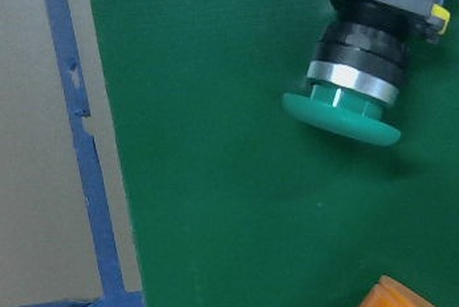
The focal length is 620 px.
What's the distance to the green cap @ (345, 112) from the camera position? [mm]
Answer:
185 mm.
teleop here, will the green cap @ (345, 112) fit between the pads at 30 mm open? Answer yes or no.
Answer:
Yes.
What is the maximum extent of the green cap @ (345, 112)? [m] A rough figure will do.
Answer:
0.04 m.
